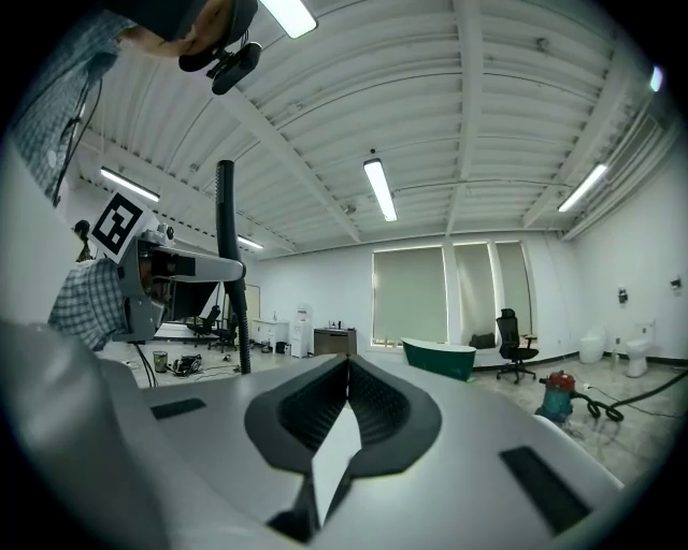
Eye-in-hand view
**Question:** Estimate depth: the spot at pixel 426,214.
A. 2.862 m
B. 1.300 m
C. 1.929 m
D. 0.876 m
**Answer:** A. 2.862 m

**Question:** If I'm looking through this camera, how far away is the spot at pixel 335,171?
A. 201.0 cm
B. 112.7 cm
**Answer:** A. 201.0 cm

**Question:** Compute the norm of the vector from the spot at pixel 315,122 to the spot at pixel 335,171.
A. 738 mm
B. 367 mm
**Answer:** A. 738 mm

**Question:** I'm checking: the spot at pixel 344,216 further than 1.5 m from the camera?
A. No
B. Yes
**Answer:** B. Yes

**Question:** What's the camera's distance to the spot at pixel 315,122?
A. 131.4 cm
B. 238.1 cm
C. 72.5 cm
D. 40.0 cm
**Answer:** A. 131.4 cm

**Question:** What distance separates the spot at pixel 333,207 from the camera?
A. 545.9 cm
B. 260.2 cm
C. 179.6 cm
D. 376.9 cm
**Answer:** B. 260.2 cm

